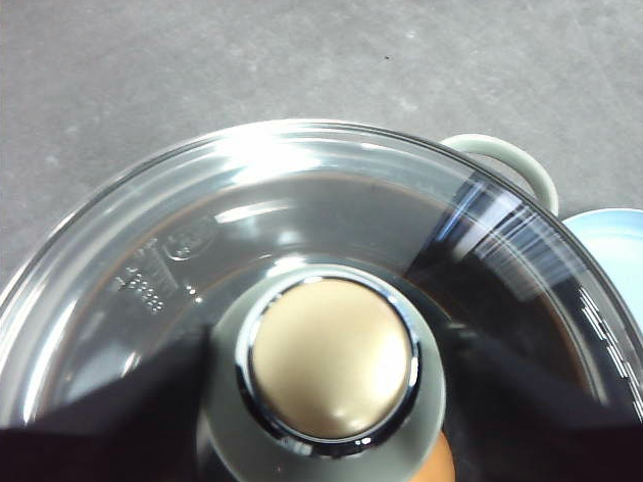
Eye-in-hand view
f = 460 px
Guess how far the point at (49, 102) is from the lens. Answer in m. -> 0.391 m
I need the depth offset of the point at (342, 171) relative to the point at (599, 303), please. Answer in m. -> 0.033 m
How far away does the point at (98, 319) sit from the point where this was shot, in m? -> 0.187 m
